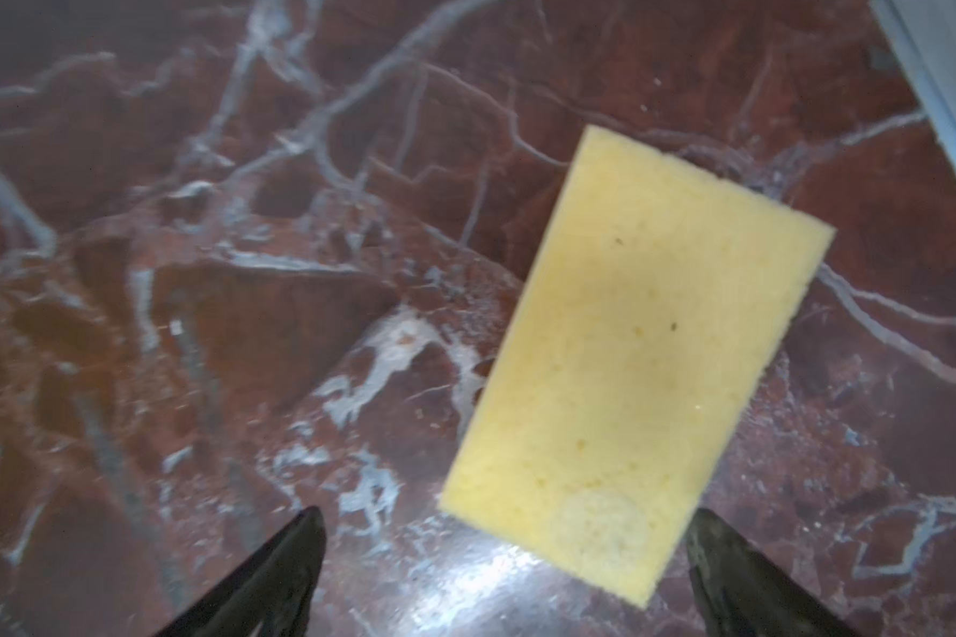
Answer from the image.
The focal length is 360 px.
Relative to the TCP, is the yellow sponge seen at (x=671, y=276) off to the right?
yes
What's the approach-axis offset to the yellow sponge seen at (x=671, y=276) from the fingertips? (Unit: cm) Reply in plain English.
The gripper's remaining advance to be level with the yellow sponge seen at (x=671, y=276) is 3.2 centimetres.
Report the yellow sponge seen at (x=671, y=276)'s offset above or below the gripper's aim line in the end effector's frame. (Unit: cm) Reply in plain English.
For the arm to point straight at the yellow sponge seen at (x=671, y=276), its up/down shift in the tool frame is 5.2 centimetres up.
